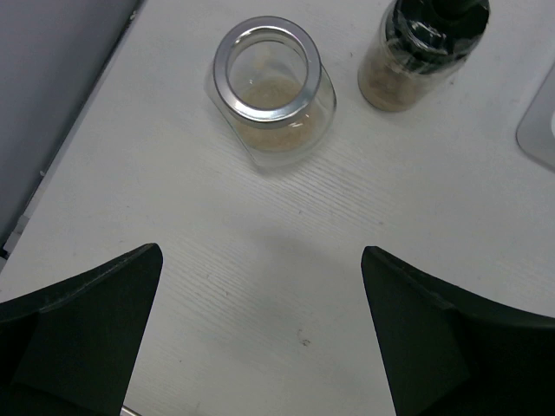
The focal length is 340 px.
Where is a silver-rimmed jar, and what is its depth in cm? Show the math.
Pixel: (269, 84)
Edges: (227, 120), (319, 56)
Apparent size = sqrt((319 - 227)^2 + (120 - 56)^2) = 112 px
Real size: about 7.2 cm
Depth = focal length * real size / apparent size = 340 * 7.2 / 112 = 21.9 cm
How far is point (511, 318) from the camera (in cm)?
6.8
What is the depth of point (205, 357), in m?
0.312
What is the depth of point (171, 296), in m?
0.313
